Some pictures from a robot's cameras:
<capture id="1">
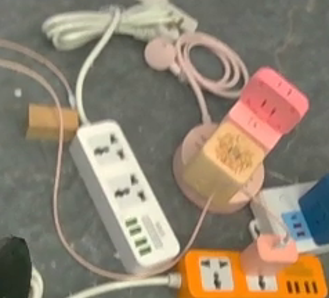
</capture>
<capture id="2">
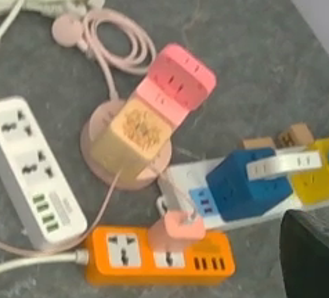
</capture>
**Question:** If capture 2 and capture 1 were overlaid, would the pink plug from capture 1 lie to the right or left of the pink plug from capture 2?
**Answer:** Right

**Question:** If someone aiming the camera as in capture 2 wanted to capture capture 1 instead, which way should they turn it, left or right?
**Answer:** Left

